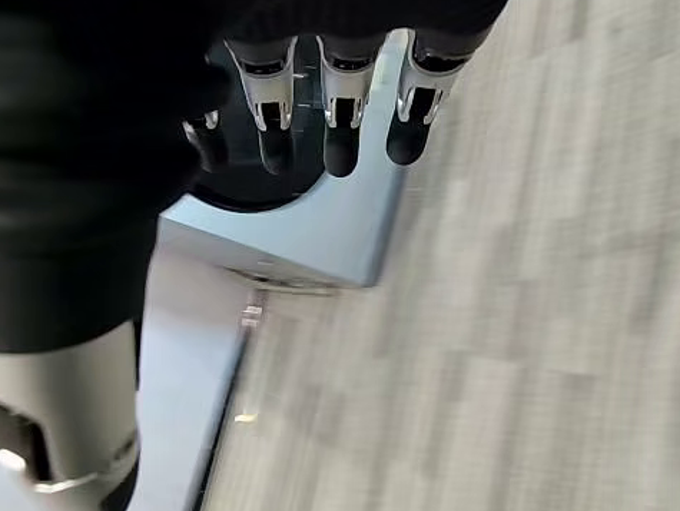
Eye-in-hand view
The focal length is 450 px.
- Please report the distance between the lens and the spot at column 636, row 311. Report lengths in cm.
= 62.9
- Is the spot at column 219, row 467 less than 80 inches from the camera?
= Yes
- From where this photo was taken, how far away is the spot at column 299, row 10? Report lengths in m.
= 0.078
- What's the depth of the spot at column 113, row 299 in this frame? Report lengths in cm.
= 6.3
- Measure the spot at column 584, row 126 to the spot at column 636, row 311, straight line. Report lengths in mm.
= 295
